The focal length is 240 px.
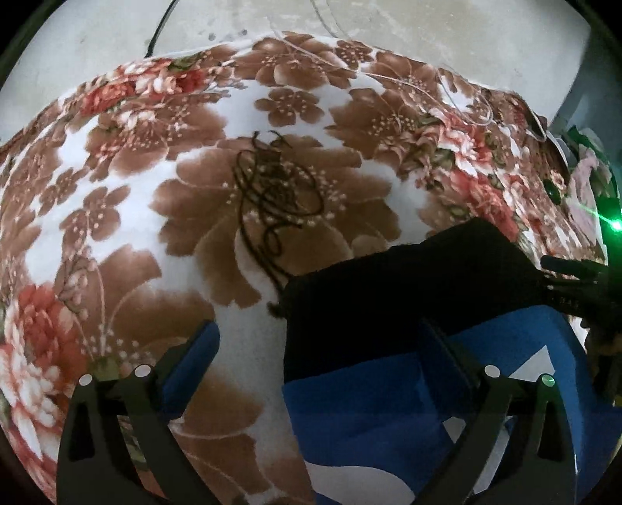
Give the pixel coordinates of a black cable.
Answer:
[161,23]

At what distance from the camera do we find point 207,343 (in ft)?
0.324

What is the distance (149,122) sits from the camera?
0.680 feet

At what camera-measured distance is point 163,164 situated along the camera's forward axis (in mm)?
190

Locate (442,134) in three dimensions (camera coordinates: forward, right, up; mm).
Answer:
(299, 198, 191)

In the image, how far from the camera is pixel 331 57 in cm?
31.5

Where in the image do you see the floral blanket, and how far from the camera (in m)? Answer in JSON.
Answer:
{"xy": [128, 217], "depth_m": 0.154}

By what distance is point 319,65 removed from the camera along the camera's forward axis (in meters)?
0.304

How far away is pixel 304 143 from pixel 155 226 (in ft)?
0.584

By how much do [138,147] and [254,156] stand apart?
0.144 metres

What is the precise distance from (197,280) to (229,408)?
8.3 cm

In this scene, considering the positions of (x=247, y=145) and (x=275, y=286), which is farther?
(x=247, y=145)

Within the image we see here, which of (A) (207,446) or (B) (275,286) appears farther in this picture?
(B) (275,286)

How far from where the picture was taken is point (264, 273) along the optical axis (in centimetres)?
15.7

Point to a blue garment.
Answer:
[369,407]

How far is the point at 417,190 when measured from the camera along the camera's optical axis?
0.776 feet

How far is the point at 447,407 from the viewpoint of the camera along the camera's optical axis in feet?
0.226

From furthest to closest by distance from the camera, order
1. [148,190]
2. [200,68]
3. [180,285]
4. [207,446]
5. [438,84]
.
1. [438,84]
2. [200,68]
3. [148,190]
4. [180,285]
5. [207,446]

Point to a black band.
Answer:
(388, 295)

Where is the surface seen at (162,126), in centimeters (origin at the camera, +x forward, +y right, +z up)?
(21.1, -18.2, 15.6)

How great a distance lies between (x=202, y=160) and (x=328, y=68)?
0.274 metres
